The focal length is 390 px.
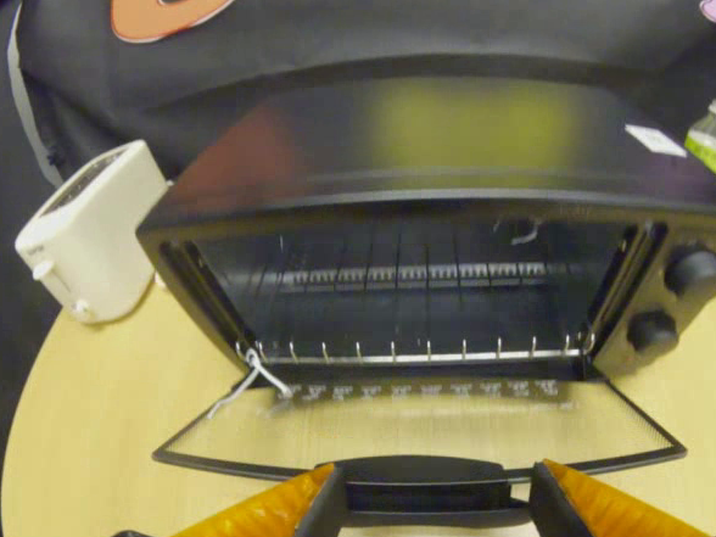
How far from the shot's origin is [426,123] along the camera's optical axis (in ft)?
0.68

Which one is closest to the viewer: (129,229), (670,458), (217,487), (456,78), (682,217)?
(682,217)

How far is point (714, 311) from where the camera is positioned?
263 mm

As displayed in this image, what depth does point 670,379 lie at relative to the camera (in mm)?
225

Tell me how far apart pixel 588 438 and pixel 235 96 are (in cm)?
66.6

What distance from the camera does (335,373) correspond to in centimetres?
27.7

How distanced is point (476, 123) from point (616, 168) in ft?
0.27

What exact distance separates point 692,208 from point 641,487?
205mm

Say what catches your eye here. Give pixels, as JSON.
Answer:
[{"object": "toaster oven", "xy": [443, 227]}]

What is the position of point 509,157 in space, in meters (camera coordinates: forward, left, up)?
(0.167, -0.067, 0.061)

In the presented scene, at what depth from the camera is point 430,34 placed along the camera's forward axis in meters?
0.46

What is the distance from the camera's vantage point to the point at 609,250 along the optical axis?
183 mm

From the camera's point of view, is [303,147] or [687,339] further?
[687,339]

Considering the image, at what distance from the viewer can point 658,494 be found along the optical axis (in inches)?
6.10

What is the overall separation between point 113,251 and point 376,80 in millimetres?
321

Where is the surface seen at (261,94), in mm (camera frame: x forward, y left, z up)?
(543, 165, 313)

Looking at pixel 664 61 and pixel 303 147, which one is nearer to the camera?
pixel 303 147

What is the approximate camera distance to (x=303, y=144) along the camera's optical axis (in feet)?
0.68
